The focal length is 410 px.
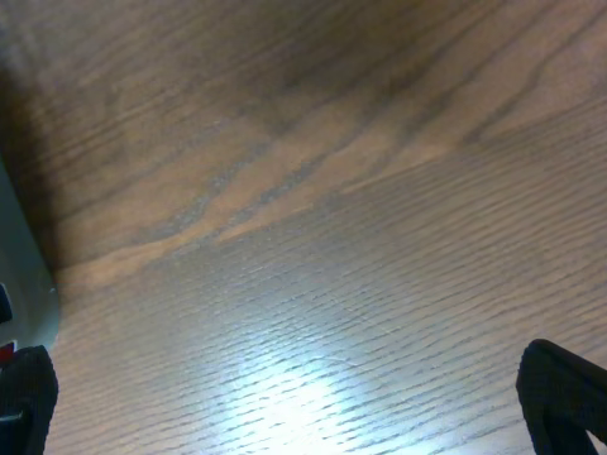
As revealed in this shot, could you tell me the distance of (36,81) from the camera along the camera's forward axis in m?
0.240

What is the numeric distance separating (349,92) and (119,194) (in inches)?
5.62

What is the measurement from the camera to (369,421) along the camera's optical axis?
0.225 metres

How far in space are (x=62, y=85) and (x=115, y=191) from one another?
71mm

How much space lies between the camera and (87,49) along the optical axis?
9.24 inches

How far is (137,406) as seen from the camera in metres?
0.243

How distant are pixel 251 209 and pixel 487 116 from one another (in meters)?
0.132

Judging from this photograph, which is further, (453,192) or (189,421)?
(189,421)

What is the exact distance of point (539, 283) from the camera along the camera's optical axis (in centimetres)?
20.9

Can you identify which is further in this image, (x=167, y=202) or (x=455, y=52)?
(x=167, y=202)

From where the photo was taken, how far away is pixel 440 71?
0.688 feet

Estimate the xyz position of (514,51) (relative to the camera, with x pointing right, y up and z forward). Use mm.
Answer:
(105, 88, 205)

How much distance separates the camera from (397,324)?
0.721 ft

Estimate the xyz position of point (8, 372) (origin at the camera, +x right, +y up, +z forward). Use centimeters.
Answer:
(-5.6, -2.7, 7.6)

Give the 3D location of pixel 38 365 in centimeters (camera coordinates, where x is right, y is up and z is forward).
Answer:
(-5.7, -3.0, 8.6)

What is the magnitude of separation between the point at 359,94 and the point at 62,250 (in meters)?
0.196

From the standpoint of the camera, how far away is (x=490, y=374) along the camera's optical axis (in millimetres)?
215

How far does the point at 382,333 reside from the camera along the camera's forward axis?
8.71 inches

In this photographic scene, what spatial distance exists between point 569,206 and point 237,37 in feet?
0.637

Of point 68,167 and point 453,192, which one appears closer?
point 453,192

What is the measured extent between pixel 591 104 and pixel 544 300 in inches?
3.92
